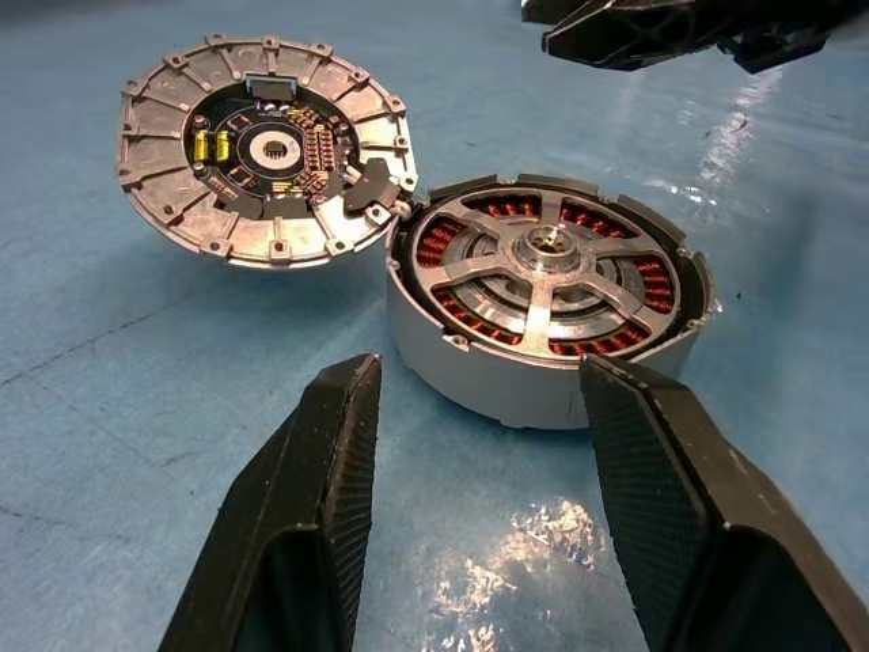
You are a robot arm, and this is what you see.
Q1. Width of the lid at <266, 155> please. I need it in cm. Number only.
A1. 9

